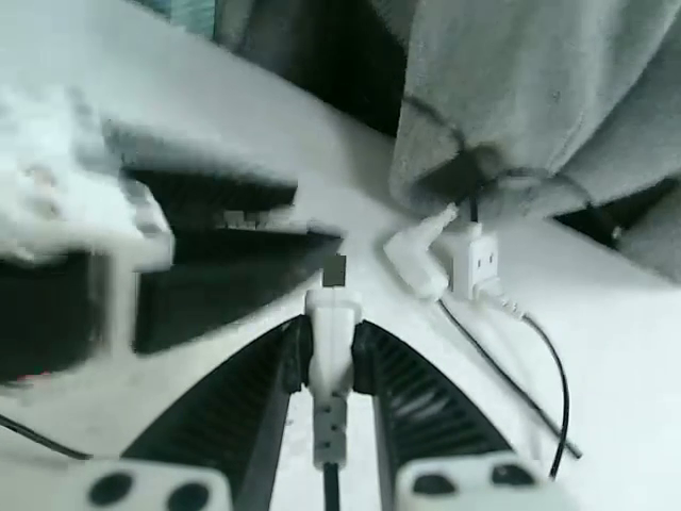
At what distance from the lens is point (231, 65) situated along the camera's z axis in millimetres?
556

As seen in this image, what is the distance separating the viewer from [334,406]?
0.124 metres

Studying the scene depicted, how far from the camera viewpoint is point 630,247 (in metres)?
0.466

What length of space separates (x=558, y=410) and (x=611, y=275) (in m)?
0.181

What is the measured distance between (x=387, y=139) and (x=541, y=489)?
47.6 centimetres

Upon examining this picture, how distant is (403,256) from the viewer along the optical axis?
0.366 metres

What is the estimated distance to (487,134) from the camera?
321 millimetres

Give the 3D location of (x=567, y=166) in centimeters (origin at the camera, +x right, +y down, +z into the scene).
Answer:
(16.5, -5.8, 34.4)

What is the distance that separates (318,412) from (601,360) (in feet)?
1.069

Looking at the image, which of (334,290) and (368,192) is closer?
(334,290)

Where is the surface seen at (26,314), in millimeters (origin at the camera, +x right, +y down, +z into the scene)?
(-59, 12, 92)

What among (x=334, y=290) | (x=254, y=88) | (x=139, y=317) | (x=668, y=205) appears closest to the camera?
(x=139, y=317)

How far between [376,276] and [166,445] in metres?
0.298

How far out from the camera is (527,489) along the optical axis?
74 millimetres

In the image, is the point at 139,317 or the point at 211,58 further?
the point at 211,58

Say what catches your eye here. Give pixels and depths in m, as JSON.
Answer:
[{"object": "held plug", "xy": [331, 318], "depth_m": 0.132}]

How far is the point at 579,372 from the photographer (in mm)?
357

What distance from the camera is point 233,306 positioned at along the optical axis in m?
0.122
